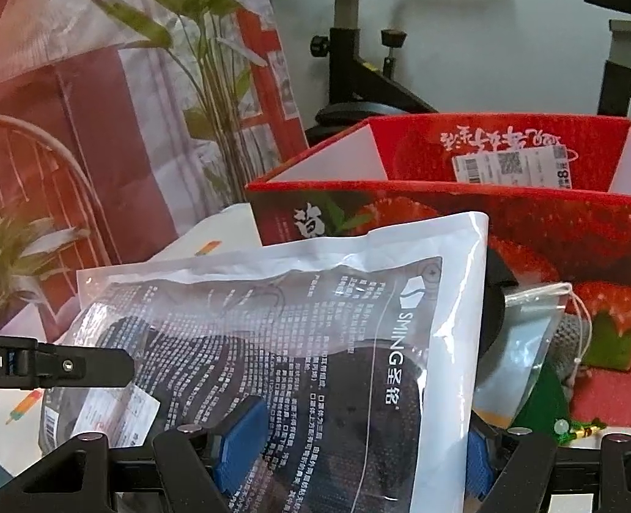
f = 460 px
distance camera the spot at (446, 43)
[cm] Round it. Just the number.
108
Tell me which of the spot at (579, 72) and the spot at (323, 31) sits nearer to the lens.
spot at (579, 72)
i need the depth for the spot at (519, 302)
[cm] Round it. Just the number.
22
